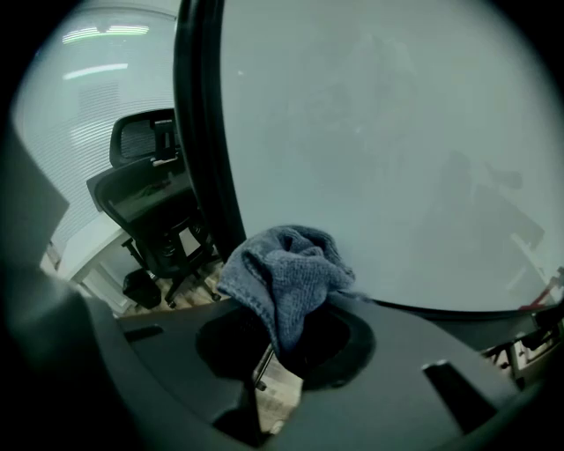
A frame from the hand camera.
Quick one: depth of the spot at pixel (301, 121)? 66 mm or so.
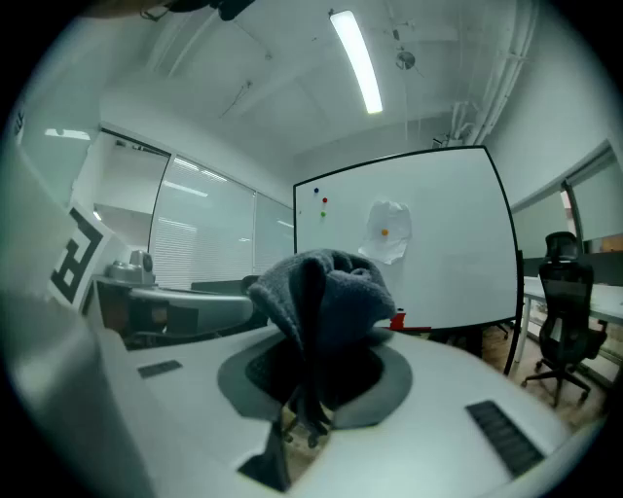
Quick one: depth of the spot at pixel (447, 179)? 538 mm or so.
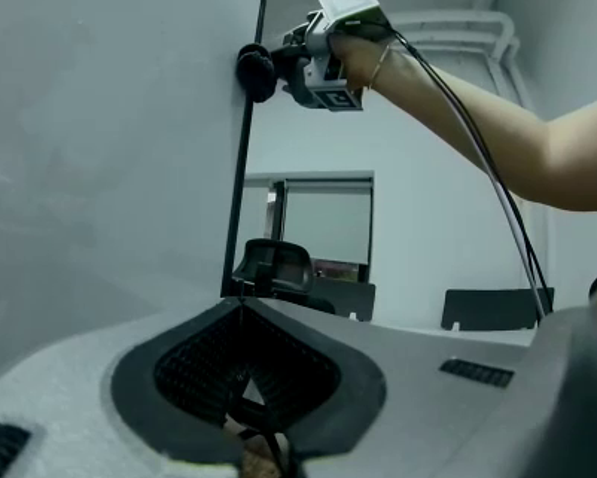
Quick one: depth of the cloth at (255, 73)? 267 mm or so.
